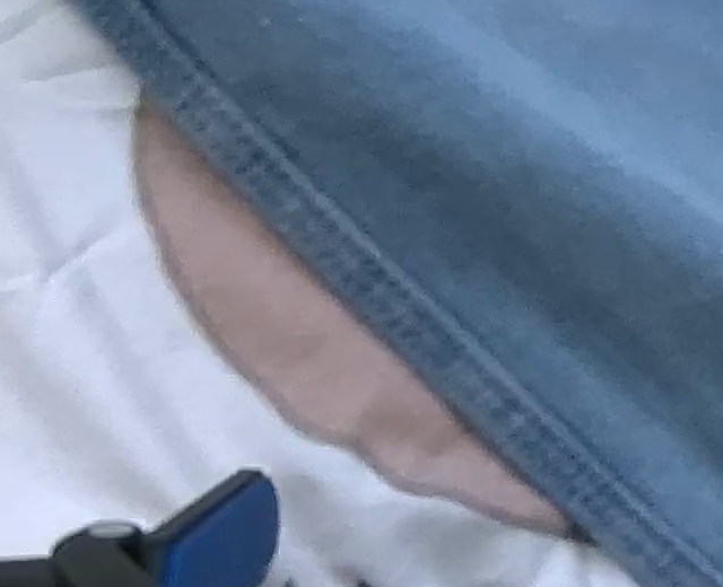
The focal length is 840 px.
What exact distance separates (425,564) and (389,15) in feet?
0.40

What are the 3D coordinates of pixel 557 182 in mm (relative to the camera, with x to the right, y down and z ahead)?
(41, -24, 171)

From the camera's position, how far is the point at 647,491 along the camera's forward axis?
0.19 metres

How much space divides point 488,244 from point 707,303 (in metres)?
0.05

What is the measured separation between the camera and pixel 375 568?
0.585 feet

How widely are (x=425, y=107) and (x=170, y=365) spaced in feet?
0.25

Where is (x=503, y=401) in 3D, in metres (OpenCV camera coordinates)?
(0.031, 0.024, 0.183)

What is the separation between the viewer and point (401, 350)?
0.18 meters

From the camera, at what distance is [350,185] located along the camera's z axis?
0.17m

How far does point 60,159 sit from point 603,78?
0.437ft

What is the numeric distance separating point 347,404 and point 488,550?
0.05m

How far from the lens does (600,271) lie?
177mm

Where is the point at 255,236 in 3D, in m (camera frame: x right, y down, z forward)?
(-0.023, -0.012, 0.181)

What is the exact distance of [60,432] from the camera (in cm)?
16.5

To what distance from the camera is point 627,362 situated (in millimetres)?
184

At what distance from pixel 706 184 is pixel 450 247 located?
7.5 cm

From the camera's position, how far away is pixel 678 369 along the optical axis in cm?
18.3

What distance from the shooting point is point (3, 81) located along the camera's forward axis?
0.17 m
